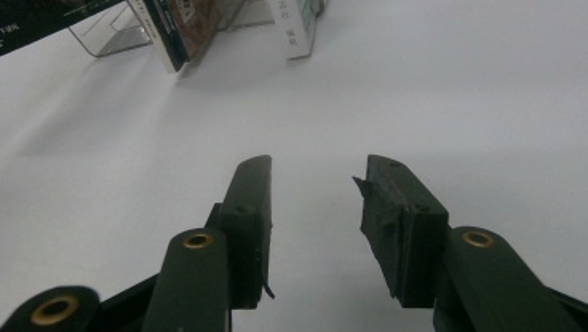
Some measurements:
Check which of the spot at (135, 312) and the spot at (59, 259) is farther from the camera.
The spot at (59, 259), by depth.
Check which of the spot at (179, 184) and the spot at (39, 55) is farther from the camera.
The spot at (39, 55), by depth.
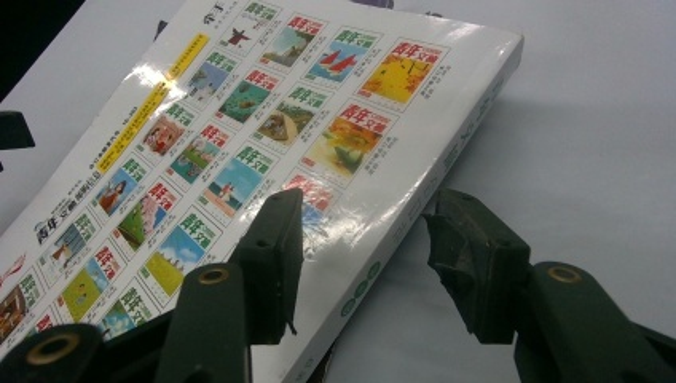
Check which of the white book @ (263, 136) and the spot at (217, 291) is farther from the camera.
The white book @ (263, 136), by depth.
Check which of the spot at (200, 64) and the spot at (576, 227) is farther from the camera.
The spot at (200, 64), by depth.
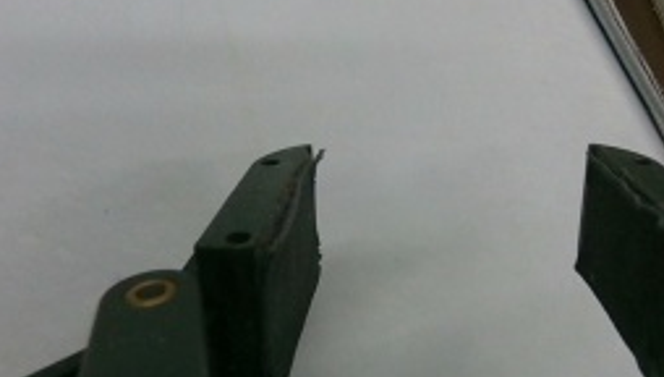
Check which of the spot at (550, 215) and the spot at (641, 71) is farther from the camera.
The spot at (641, 71), by depth.
Check which of the spot at (356, 244) and the spot at (254, 250) is farther from the camera.
The spot at (356, 244), by depth.
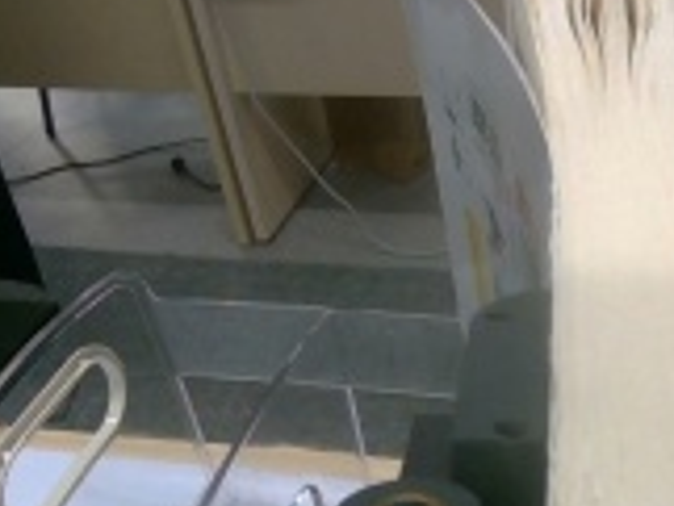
Check which of the spot at (119, 140) and the spot at (203, 27) is farther from the camera.
The spot at (119, 140), by depth.
Check which of the spot at (35, 194) and the spot at (588, 449) is farther from the camera.
The spot at (35, 194), by depth.
